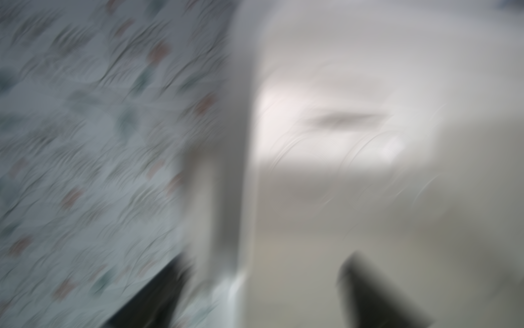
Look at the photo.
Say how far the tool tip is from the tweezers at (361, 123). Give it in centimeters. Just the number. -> 21.4
